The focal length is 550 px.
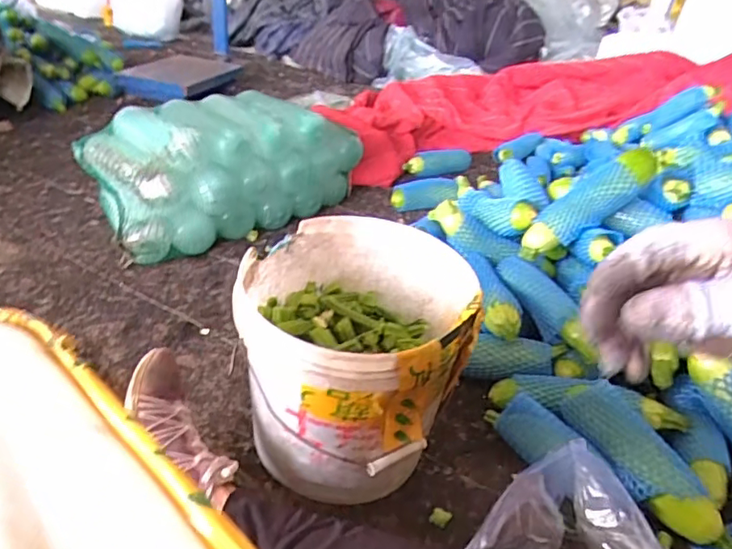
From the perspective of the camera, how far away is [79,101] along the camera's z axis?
178.7cm

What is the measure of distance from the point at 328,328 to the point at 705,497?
17.98 inches

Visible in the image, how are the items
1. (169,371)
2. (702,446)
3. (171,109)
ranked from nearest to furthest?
1. (169,371)
2. (702,446)
3. (171,109)

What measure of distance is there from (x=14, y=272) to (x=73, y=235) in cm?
15.1

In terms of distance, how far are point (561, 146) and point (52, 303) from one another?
1.36 m

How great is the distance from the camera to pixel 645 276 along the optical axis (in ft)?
0.95

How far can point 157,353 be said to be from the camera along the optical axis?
22.75 inches

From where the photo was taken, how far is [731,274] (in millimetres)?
286

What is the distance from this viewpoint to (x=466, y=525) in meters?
0.64

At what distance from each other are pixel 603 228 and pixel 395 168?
625 millimetres

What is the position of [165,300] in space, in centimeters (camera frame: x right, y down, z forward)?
(-34.2, 4.5, 92.0)

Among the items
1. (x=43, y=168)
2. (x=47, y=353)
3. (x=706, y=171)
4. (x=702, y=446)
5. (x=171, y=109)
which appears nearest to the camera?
(x=47, y=353)

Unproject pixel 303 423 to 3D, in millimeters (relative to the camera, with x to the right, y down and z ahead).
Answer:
(-64, 153, 565)

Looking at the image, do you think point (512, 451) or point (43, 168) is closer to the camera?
point (512, 451)

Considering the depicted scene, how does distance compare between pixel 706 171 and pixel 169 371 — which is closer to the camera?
pixel 169 371

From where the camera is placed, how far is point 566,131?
1.73 metres

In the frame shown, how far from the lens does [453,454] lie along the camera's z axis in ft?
2.38

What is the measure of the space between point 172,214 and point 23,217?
378 millimetres

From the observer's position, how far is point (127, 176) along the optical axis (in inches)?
39.24

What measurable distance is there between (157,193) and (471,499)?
72.6 centimetres

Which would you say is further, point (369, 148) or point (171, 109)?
point (369, 148)

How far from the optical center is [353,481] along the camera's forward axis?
2.014ft

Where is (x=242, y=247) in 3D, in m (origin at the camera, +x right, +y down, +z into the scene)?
(-0.250, -0.055, 1.103)
